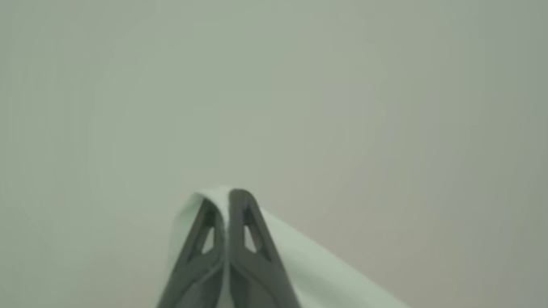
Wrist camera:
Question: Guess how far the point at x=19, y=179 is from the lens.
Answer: 196 mm

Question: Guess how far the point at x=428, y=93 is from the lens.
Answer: 349 mm

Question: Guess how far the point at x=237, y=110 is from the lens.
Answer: 289 mm

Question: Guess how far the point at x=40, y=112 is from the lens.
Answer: 234 mm

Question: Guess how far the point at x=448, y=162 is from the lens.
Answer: 367 mm

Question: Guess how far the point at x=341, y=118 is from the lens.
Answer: 322 mm

